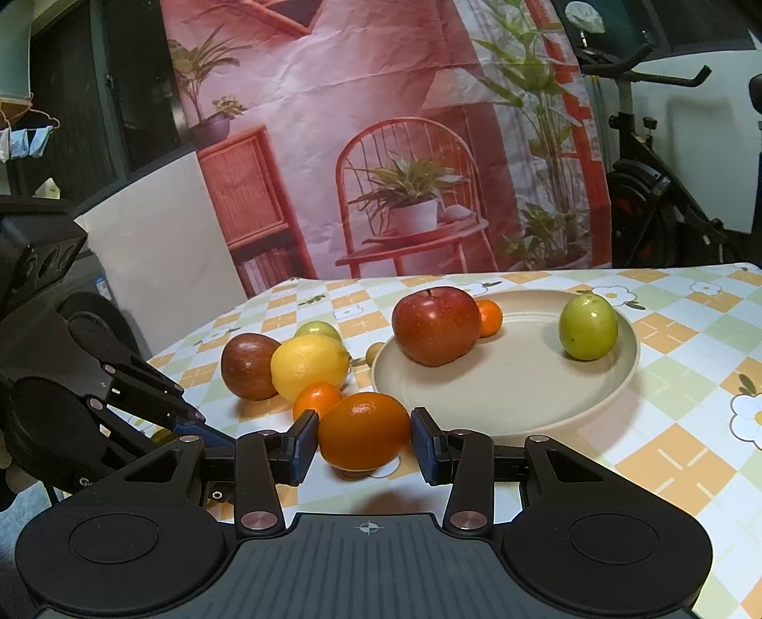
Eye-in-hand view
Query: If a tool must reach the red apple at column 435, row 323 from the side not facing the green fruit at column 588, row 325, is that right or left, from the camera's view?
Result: left
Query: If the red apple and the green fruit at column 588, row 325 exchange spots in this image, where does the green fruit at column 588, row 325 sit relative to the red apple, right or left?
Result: left
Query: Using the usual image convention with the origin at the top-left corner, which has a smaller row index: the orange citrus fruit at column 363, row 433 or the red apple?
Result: the red apple
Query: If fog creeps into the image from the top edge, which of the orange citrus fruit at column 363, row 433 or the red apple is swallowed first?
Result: the red apple
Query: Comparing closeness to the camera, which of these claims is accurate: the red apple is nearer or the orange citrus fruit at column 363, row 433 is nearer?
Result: the orange citrus fruit is nearer
